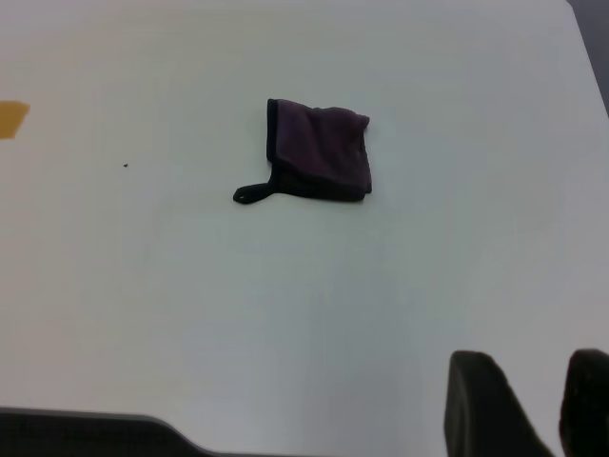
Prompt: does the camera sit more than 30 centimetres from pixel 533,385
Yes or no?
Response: Yes

